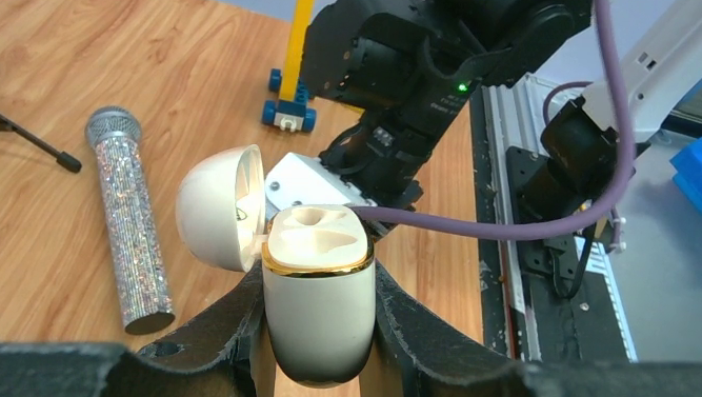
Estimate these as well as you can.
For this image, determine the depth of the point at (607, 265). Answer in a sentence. The point at (607, 265) has a depth from the camera of 54.4 cm.
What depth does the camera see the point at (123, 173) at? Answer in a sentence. From the viewpoint of this photo, the point at (123, 173) is 39.3 cm away.
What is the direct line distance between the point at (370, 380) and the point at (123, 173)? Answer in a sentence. Going straight from the point at (370, 380) to the point at (123, 173) covers 36.6 cm.
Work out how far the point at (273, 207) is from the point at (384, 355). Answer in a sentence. The direct distance between the point at (273, 207) and the point at (384, 355) works out to 21.5 cm.
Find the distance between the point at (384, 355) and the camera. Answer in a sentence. By my estimate, the point at (384, 355) is 8.2 cm from the camera.
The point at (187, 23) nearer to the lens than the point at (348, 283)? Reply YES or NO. NO
